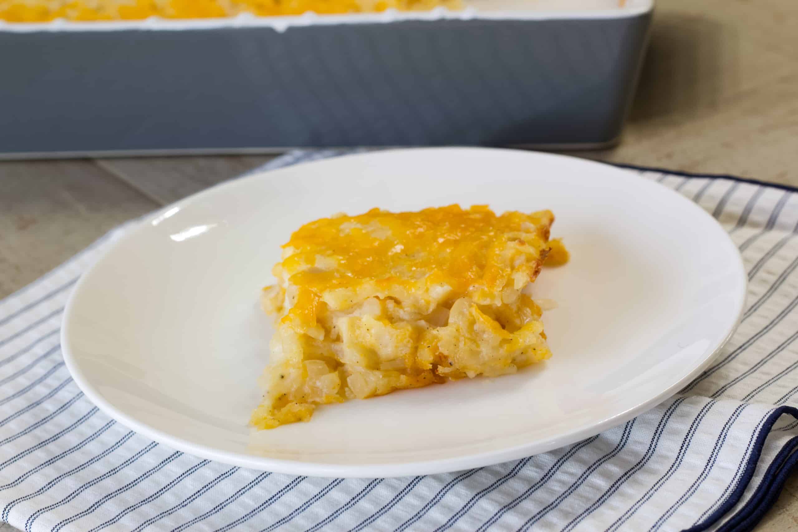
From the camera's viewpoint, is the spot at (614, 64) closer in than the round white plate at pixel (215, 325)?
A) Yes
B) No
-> B)
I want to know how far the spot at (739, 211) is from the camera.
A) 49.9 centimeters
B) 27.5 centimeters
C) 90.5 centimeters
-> A)
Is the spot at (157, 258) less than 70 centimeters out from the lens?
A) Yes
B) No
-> A)
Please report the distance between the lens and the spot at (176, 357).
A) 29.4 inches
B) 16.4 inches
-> B)
